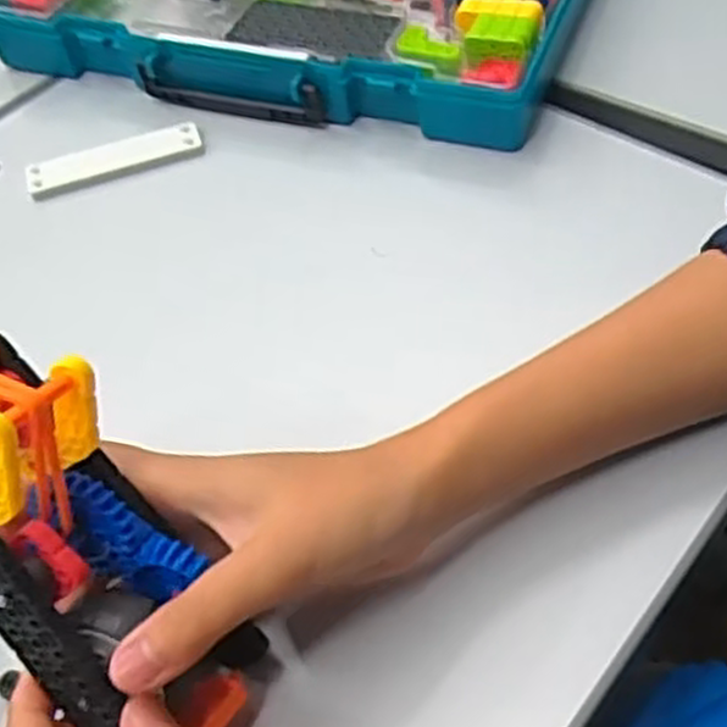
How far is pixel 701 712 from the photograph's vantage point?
42.8 centimetres

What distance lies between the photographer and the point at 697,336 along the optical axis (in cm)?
36.0

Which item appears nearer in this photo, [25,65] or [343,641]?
[343,641]

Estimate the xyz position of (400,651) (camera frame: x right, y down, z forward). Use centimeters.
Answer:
(1.5, 11.2, 35.4)

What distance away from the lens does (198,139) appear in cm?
56.1

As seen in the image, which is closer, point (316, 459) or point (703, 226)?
point (316, 459)

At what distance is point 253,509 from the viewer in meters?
0.318

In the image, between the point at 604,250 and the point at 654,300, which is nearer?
the point at 654,300

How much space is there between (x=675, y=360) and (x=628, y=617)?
103 mm

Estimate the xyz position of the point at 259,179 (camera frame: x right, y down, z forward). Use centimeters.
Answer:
(-5.7, -10.3, 53.7)

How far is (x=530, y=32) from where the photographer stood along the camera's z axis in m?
0.532

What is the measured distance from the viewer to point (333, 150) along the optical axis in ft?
1.794

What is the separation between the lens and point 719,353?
0.359m

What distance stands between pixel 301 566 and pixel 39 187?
1.102 feet

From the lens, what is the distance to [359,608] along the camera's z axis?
1.203 ft

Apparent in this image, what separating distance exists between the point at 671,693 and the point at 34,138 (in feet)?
1.586

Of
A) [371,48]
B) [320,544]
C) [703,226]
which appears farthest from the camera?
[371,48]

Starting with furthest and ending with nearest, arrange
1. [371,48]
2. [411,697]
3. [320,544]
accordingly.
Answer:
[371,48] → [411,697] → [320,544]

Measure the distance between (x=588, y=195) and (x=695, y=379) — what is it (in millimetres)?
181

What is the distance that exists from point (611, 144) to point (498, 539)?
260mm

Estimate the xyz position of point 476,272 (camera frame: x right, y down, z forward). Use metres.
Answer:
(0.064, -0.050, 0.515)

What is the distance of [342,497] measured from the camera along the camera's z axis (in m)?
0.320

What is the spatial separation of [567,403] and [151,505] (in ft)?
0.517
